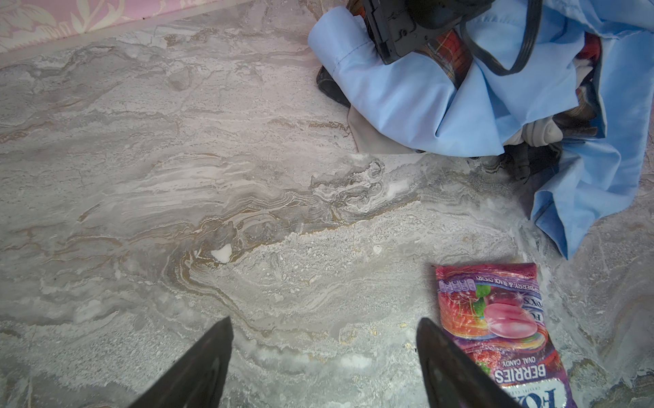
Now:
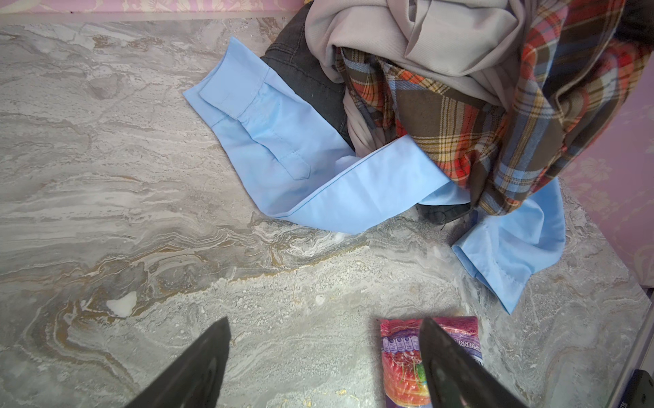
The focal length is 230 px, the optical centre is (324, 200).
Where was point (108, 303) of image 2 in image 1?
[212, 252]
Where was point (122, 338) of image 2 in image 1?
[226, 278]
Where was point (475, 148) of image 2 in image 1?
moved
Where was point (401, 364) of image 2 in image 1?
[457, 302]
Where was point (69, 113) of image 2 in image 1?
[160, 106]
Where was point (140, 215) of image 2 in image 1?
[224, 184]
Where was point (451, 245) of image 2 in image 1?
[506, 196]
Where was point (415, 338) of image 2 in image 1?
[470, 280]
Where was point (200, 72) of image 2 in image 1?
[252, 54]
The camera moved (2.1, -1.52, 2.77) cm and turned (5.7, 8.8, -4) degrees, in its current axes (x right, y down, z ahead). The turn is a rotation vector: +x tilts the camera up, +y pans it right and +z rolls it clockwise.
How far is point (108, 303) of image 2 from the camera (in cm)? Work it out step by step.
In image 1: (212, 252)
Lens distortion: small
Corrected for the turn = (212, 252) rotated by (-5.7, -8.8, 4) degrees = (155, 273)
Shift in x = 155 − 108 = 47 px
Pixels from centre = 155 − 324 = -169 px
Depth = (focal length × move right − pixels from centre × move ahead) ÷ shift = (230 × 2.1 − (-169) × 2.77) ÷ 47 = (483 − (-468.13)) ÷ 47 = 951.13 ÷ 47 = 20.2 cm
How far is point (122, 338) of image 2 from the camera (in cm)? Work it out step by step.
In image 1: (226, 278)
Lens distortion: small, but non-square pixels can throw off triangulation
Depth by eye ≈ 19.0 cm
